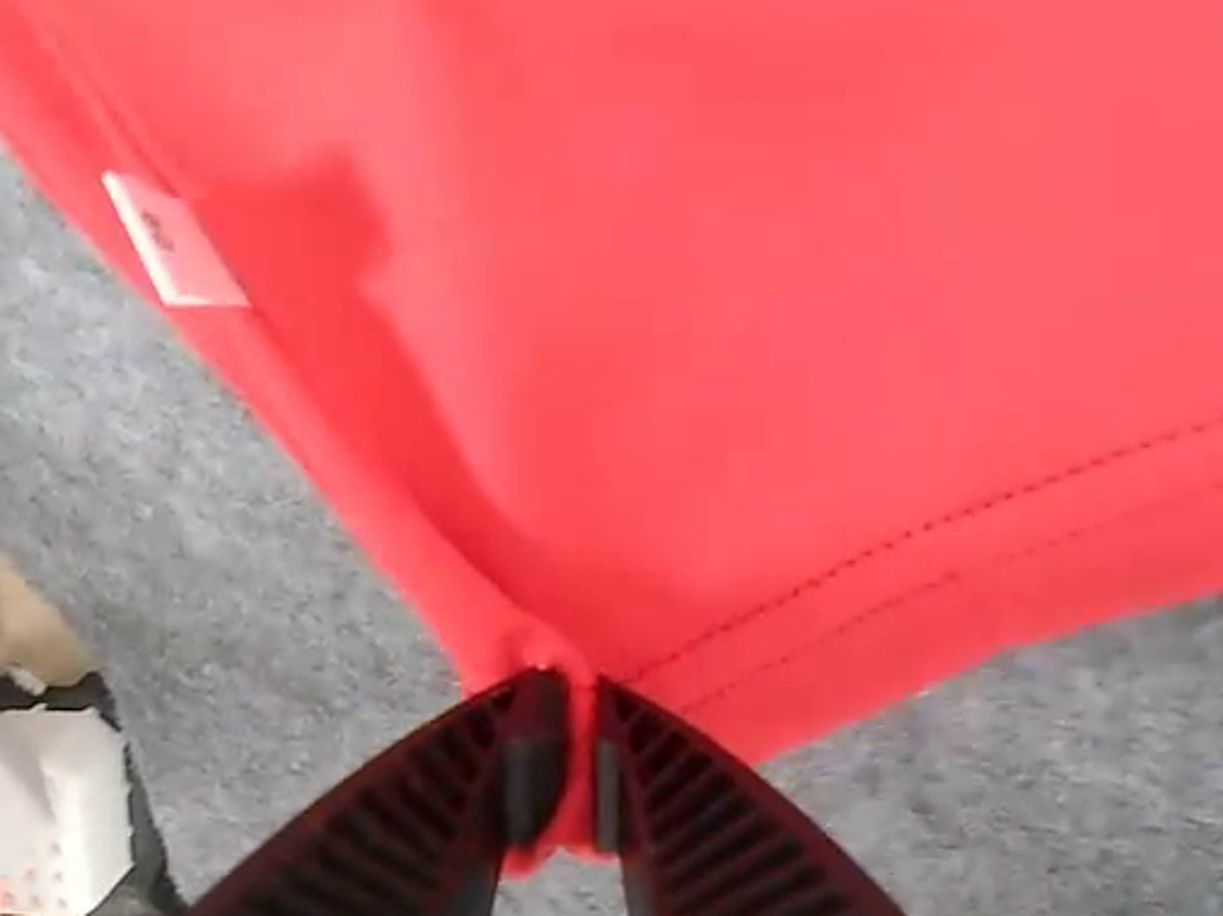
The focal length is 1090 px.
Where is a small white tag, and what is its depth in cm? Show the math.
Location: (182, 262)
Edge pixels: (124, 175), (208, 305)
Size in pixels = √((208 − 124)² + (305 − 175)²) = 155 px
True size ≈ 2.0 cm
Depth = focal length × true size / size in pixels = 1090 × 2.0 / 155 = 14.1 cm
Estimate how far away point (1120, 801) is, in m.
0.161
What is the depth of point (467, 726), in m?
0.121
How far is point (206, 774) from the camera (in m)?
0.225
